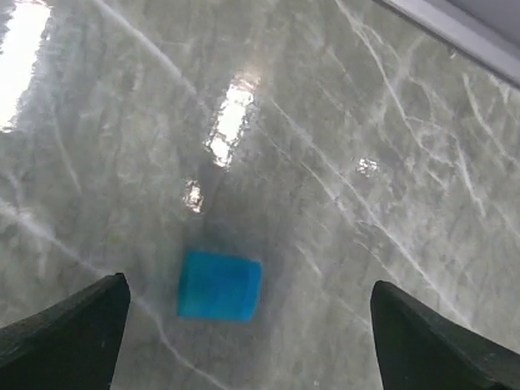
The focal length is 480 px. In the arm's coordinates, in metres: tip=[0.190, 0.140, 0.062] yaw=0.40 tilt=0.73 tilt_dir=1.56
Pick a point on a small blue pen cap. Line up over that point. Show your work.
Small blue pen cap: pixel (219, 285)
Going straight down, the gripper lands at: (215, 252)
Offset right in the image ≈ 0.001 m
Offset up in the image ≈ -0.012 m
Image right, in the arm's axes = (cos(yaw), sin(yaw)) = (cos(0.40), sin(0.40)) = (0.921, 0.389)
Image up, in the arm's axes = (-sin(yaw), cos(yaw)) = (-0.389, 0.921)
Move = offset right × image right + offset up × image up = 0.001 × (0.921, 0.389) + (-0.012) × (-0.389, 0.921) = (0.006, -0.011) m
Goal = tip + move = (0.190, 0.140) + (0.006, -0.011) = (0.196, 0.129) m
Distance to move = √(0.006² + (-0.011)²) = 0.013 m
Lined up before the move (within 0.02 m)? 0.013 < 0.02, so yes
